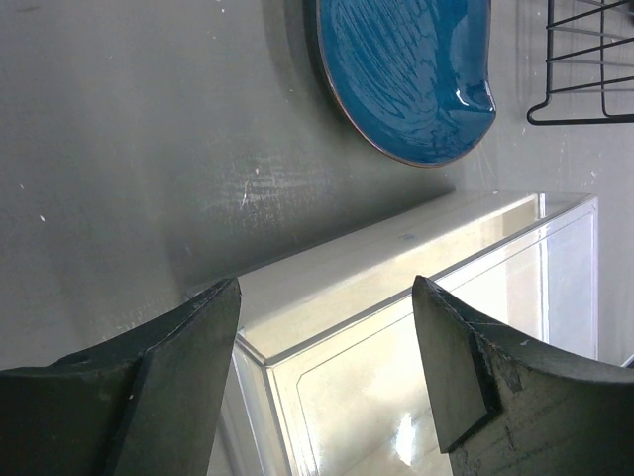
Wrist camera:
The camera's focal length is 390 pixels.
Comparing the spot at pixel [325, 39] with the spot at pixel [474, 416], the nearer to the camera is the spot at pixel [474, 416].
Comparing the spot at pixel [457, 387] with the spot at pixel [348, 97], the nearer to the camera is the spot at pixel [457, 387].
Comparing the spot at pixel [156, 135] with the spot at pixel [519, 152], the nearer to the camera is the spot at pixel [156, 135].
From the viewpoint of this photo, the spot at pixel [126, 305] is 19.1 cm away.
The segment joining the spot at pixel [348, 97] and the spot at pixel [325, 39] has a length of 3.3 cm.
